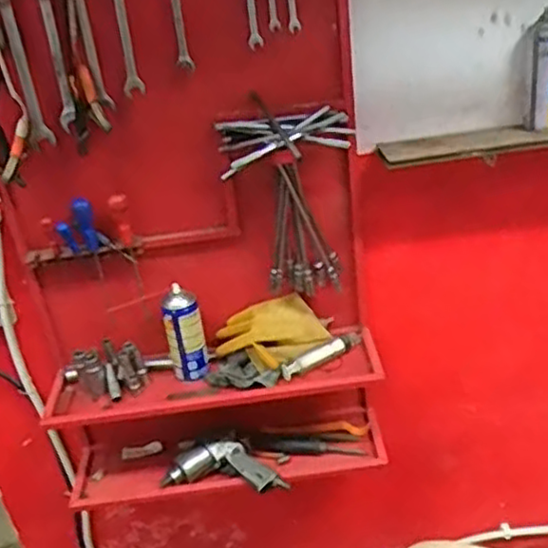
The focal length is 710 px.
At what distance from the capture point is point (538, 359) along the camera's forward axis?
1.50 metres

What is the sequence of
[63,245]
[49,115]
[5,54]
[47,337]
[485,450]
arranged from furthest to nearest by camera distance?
[485,450]
[47,337]
[63,245]
[49,115]
[5,54]

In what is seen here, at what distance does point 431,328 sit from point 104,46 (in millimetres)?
814

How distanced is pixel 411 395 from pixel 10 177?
0.90 m

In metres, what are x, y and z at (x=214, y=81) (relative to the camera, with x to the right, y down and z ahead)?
(-0.093, -0.299, 1.122)

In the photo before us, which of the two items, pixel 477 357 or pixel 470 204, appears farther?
pixel 477 357

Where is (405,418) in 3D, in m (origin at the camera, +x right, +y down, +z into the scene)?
(0.284, 0.313, 1.529)

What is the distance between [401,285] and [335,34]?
1.600 feet

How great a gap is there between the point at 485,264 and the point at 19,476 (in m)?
1.11

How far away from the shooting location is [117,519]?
5.094 ft

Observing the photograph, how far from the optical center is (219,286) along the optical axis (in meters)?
1.33

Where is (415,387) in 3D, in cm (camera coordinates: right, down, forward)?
(30.0, 24.2, 149.9)

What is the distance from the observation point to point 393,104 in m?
1.18

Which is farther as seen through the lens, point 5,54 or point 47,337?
point 47,337

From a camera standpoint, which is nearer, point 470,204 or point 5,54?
point 5,54

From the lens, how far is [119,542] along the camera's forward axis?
1596 millimetres

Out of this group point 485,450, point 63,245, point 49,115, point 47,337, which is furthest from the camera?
point 485,450

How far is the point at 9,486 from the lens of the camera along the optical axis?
5.273 feet

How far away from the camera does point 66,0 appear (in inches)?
40.54

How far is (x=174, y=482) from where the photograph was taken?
1.33m

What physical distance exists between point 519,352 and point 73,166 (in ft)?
3.21

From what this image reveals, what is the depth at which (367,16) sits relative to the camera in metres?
1.12

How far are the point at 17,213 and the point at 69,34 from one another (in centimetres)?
30.7
